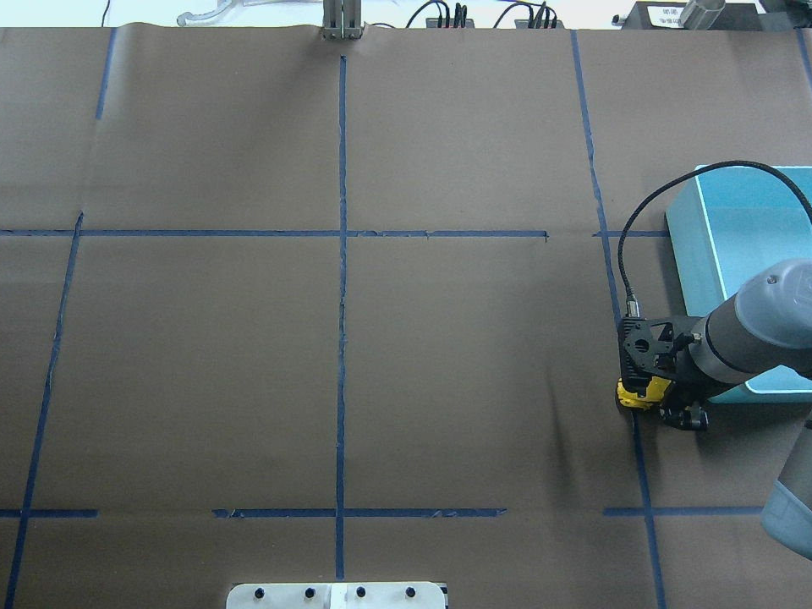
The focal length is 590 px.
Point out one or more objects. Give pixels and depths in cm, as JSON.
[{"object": "silver metal cup", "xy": [695, 14], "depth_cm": 107.5}, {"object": "black power strip", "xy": [545, 19], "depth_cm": 113.1}, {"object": "aluminium frame post", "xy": [342, 19], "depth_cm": 99.3}]
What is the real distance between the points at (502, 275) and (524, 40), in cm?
45.2
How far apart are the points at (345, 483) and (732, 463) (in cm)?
51.7
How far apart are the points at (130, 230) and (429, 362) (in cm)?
48.8
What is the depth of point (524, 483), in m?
0.770
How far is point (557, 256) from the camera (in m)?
0.890
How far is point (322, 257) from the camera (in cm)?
88.6
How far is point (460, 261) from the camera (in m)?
0.887
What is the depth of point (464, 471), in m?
0.780
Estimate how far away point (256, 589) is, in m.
0.710
